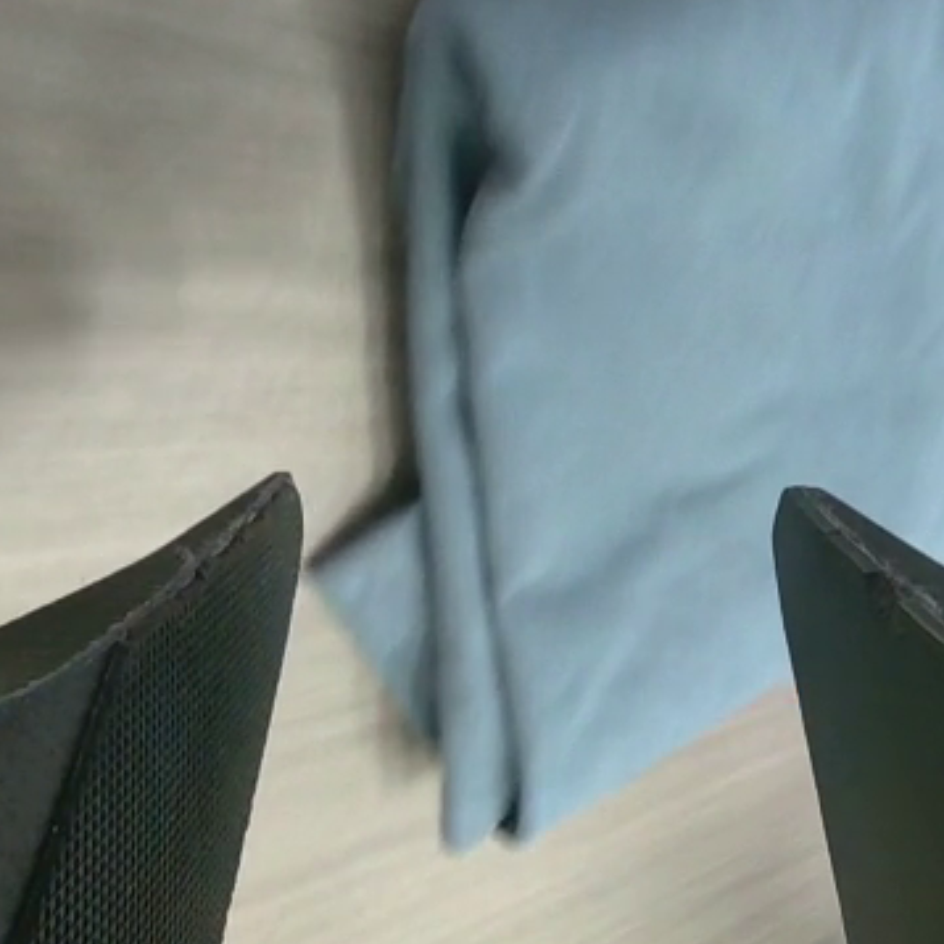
Current distance from fingertips to the cloth @ [768, 214], in mm? Roughly is fine. Leave out the unit. Answer: 102
